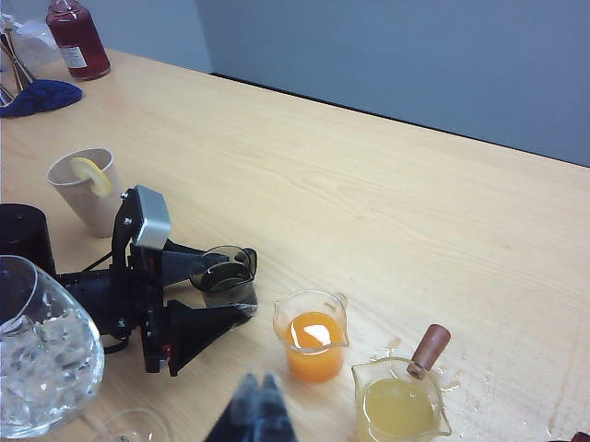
Q1. which way to nudge the arm for the measuring cup at column 310, row 318, left or right
A1. right

Q2. How far in front of the tool tip does the measuring cup at column 310, row 318 sit along the tool axis, ignoring sideways offset? No need to be exact.
A2. 202 millimeters

